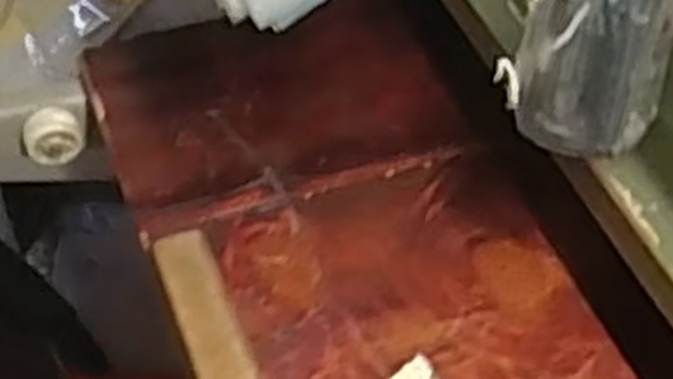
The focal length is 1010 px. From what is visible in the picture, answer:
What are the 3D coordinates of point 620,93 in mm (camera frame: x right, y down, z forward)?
(137, -47, 525)

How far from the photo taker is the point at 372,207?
2.185 feet

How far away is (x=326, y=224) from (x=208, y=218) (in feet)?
0.25

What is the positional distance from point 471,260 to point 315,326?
4.43 inches

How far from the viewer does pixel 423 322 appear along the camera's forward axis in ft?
1.99

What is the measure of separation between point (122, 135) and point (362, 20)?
0.694 ft

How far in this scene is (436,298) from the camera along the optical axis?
24.52 inches

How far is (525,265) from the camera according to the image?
0.65 metres

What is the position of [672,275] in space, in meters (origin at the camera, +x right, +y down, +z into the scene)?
(0.167, 0.043, 0.545)

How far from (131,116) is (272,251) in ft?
0.51

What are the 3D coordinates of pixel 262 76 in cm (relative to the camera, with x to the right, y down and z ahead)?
(-5.5, -8.2, 74.2)

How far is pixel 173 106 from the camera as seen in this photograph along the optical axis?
2.353 feet

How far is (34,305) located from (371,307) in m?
0.47

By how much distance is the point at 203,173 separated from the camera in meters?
0.67

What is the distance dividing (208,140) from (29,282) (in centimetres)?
34.4

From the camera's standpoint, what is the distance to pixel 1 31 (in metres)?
0.99

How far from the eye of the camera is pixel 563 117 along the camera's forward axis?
527 millimetres

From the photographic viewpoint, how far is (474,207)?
676 millimetres
